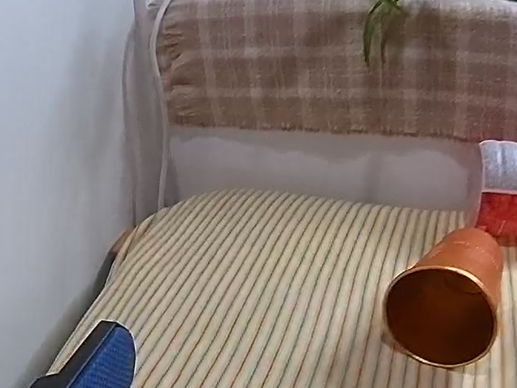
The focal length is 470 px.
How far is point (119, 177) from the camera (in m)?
0.43
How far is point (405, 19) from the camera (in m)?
0.39
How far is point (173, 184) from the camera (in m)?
0.50
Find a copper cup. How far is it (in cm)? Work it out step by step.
Position in the image: (440, 307)
Edge pixels: (436, 366), (447, 236)
Apparent span = sqrt((447 - 436)**2 + (366 - 236)**2) = 130 px
Real span ~ 8.3 cm
Depth = focal length * real span / apparent span = 470 * 8.3 / 130 = 30.0 cm
